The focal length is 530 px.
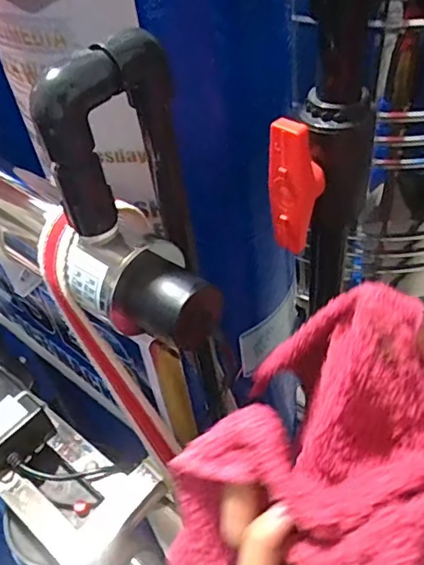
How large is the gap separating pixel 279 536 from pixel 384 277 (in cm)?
121.1

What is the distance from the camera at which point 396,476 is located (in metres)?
0.232

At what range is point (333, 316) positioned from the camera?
0.921 feet

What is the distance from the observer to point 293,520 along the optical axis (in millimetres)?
225

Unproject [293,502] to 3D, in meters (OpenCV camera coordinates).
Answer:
(0.036, 0.096, 0.225)

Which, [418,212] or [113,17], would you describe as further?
[418,212]

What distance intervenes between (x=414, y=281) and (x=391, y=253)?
0.430ft

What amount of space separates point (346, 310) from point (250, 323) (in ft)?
1.193

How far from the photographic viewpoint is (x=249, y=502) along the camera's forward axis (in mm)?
238

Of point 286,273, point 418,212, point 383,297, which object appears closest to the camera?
point 383,297

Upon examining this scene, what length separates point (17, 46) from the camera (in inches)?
15.35

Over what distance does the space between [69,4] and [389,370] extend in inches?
11.91

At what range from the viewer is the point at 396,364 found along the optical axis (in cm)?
24.1

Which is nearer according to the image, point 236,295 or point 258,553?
point 258,553

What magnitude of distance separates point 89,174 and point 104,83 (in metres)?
0.046

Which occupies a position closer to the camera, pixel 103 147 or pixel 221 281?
pixel 103 147

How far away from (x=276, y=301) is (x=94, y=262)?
0.352 meters

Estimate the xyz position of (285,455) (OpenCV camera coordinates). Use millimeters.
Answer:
(32, 76, 228)

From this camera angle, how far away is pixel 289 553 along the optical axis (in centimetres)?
23.3

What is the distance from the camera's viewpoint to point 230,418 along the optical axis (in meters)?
0.248

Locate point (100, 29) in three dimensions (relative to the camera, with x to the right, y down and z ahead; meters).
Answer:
(-0.074, -0.169, 0.356)

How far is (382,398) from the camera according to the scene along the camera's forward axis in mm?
250

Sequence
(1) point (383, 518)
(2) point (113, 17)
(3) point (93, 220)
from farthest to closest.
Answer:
(2) point (113, 17)
(3) point (93, 220)
(1) point (383, 518)
